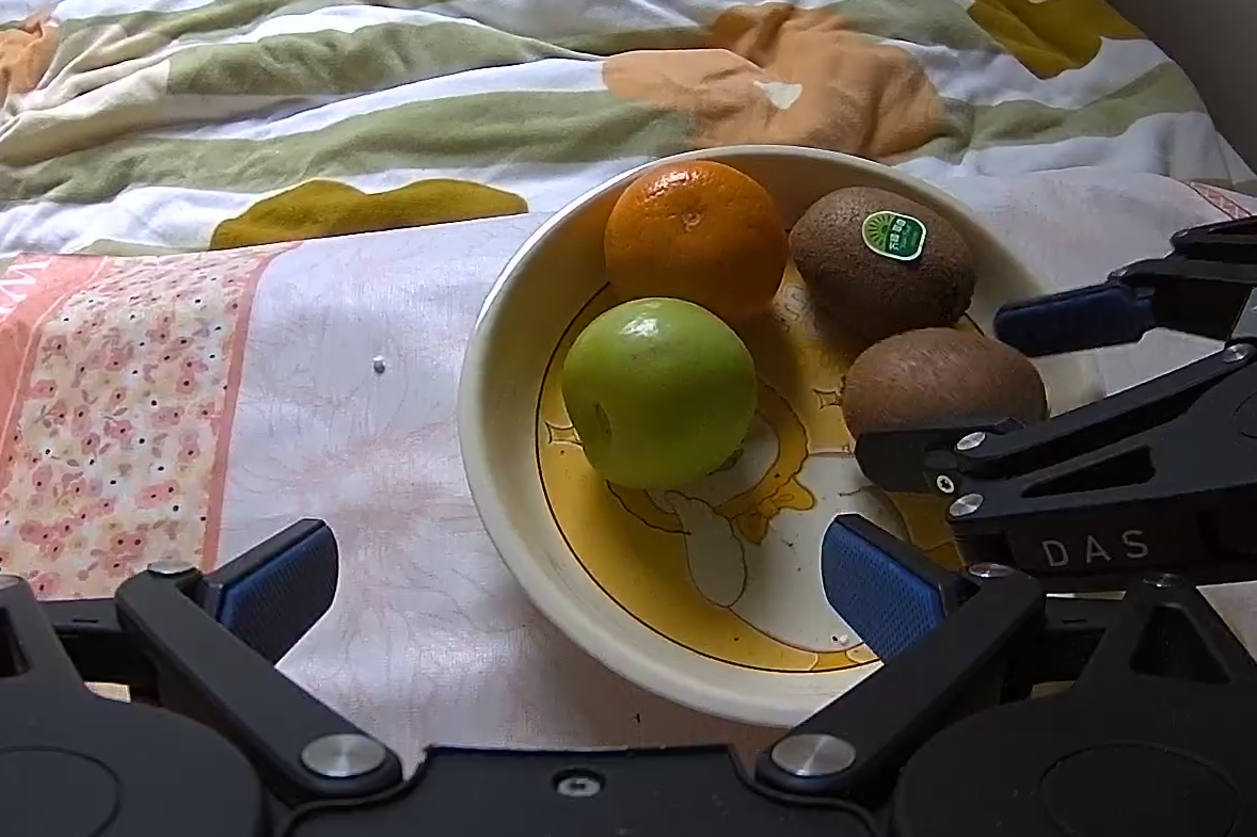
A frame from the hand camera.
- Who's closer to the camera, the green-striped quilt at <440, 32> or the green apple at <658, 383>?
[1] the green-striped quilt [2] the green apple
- [2]
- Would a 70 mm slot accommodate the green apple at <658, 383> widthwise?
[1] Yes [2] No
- [1]
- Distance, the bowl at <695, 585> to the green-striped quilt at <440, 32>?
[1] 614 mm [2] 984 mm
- [1]
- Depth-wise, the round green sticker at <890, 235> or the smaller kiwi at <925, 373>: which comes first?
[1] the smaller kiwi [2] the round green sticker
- [1]
